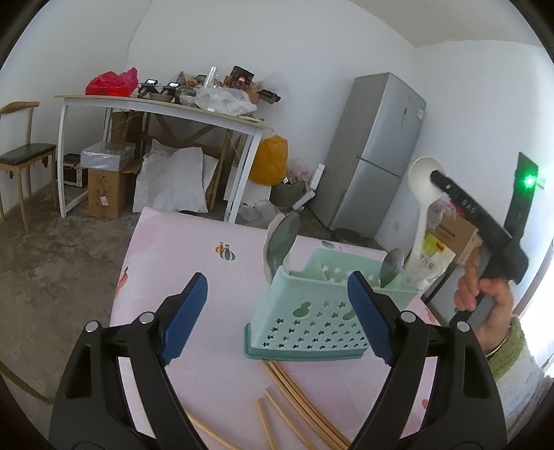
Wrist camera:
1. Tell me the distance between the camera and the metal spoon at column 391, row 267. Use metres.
0.23
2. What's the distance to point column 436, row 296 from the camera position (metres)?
1.26
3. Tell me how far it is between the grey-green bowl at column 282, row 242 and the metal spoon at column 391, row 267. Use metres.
0.15
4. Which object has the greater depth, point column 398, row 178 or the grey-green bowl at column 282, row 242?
point column 398, row 178
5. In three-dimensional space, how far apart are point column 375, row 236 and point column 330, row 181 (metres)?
0.79
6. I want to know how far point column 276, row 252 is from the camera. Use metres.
0.20
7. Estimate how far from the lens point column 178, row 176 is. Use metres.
1.25
